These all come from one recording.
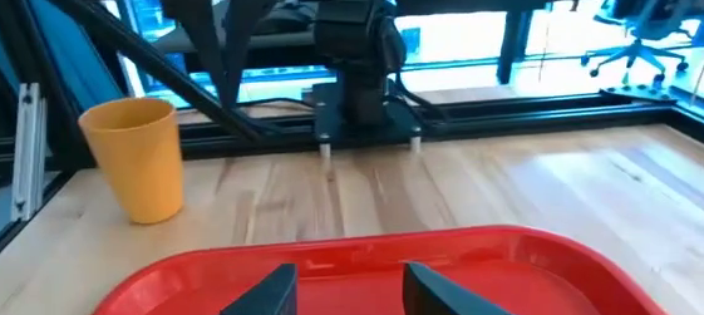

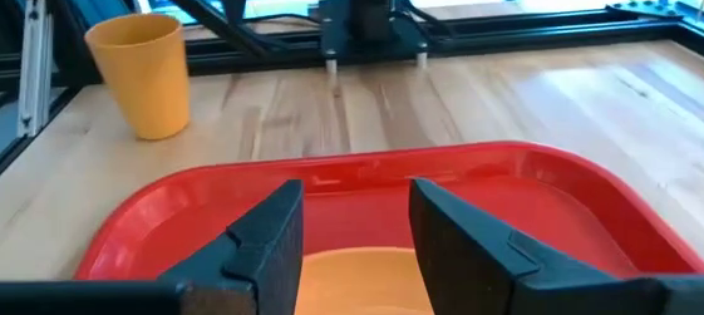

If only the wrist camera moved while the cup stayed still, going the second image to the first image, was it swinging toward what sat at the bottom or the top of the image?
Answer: The top
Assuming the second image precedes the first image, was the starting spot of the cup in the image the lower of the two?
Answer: No
